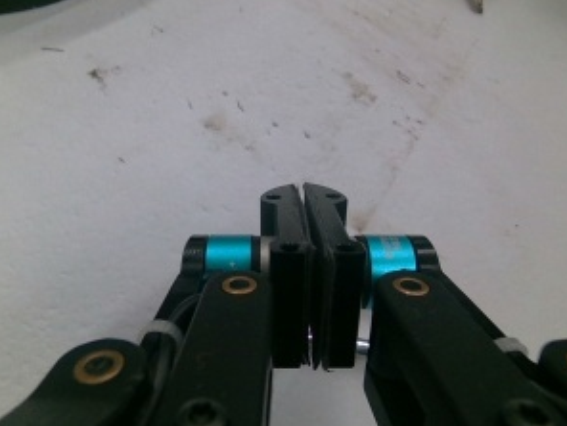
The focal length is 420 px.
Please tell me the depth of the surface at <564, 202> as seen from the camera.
The surface at <564, 202> sits about 19.6 centimeters away.
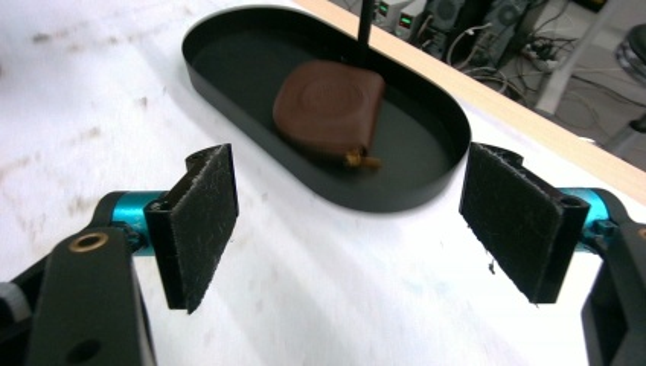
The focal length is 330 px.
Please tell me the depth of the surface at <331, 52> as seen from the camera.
The surface at <331, 52> sits about 36.3 centimeters away.
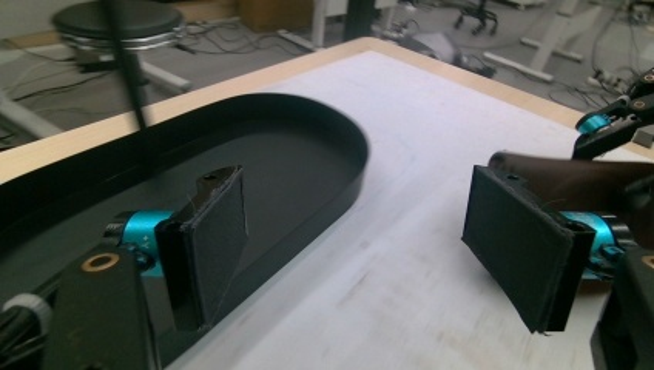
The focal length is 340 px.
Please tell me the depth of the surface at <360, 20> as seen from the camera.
The surface at <360, 20> sits about 123.6 centimeters away.
